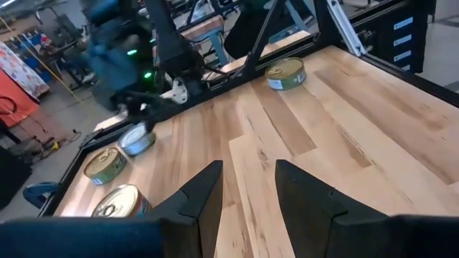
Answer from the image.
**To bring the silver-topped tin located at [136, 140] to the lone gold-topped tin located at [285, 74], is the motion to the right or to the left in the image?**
right

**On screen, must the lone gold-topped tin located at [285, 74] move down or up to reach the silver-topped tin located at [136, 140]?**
down

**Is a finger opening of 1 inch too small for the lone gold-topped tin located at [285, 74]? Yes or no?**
Yes

